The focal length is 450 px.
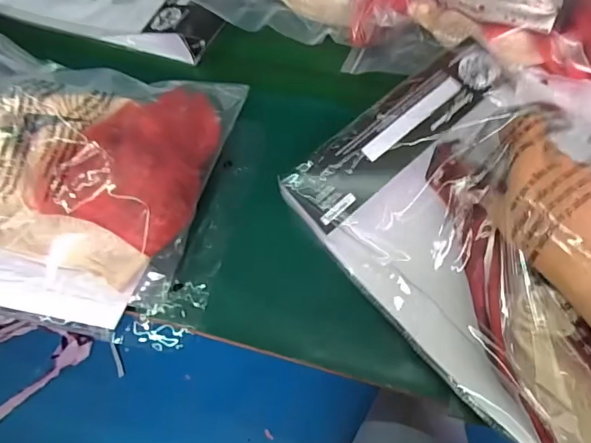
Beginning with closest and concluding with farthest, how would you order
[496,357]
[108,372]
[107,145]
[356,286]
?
[496,357] → [356,286] → [107,145] → [108,372]

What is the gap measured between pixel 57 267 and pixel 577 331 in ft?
1.622

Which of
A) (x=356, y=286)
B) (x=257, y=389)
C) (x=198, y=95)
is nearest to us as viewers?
(x=356, y=286)

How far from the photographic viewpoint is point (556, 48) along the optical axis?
534mm

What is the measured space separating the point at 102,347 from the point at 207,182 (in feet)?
2.931

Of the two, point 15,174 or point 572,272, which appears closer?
point 572,272

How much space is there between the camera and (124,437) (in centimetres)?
120.0

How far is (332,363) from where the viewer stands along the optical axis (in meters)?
0.442

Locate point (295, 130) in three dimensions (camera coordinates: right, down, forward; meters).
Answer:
(0.004, -0.114, 0.575)

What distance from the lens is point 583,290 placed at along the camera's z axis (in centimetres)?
29.4

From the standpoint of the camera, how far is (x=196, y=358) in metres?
1.191

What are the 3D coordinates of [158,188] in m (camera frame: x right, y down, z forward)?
(-0.141, -0.034, 0.508)

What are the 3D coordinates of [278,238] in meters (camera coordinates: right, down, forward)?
(-0.016, 0.020, 0.513)

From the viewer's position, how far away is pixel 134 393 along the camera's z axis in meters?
1.221

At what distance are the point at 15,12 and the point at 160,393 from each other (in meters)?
0.881

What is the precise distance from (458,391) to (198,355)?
0.927 m

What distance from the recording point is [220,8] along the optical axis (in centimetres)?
68.7

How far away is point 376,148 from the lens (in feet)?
1.589

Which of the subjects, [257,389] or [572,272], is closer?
[572,272]

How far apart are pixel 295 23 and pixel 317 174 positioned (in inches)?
12.42

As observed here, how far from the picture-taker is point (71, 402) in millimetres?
1275

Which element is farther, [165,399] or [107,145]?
[165,399]

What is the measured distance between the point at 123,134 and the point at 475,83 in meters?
0.393
